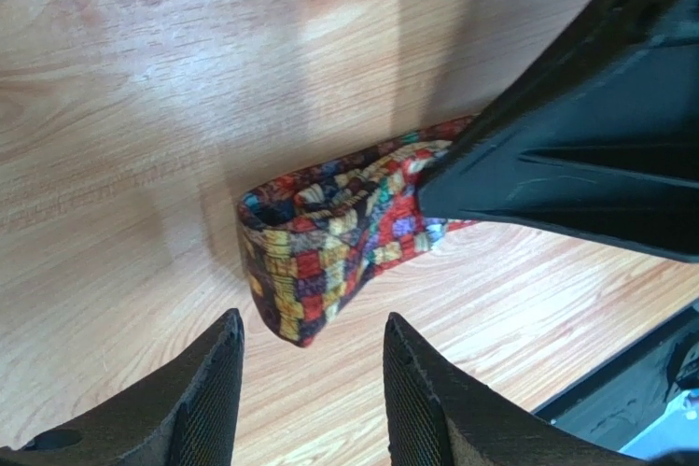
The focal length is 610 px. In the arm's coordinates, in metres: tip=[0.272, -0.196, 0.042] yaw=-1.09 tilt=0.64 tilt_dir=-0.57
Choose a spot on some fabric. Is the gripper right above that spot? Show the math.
Fabric: pixel (333, 224)
Spot straight below the gripper: (301, 311)
Error right in the picture ≈ 0.012 m
Error up in the picture ≈ 0.020 m
Picture right, in the arm's axes = (cos(yaw), sin(yaw)) = (cos(-1.09), sin(-1.09)) = (0.462, -0.887)
Picture up, in the arm's axes = (-sin(yaw), cos(yaw)) = (0.887, 0.462)
Move = error right × picture right + error up × picture up = 0.012 × (0.462, -0.887) + 0.020 × (0.887, 0.462) = (0.023, -0.001) m
Goal = tip + move = (0.272, -0.196) + (0.023, -0.001) = (0.295, -0.197) m
Length of the move = √(0.023² + (-0.001)²) = 0.023 m
Lined up (within 0.02 m)? 0.023 ≥ 0.02, so no
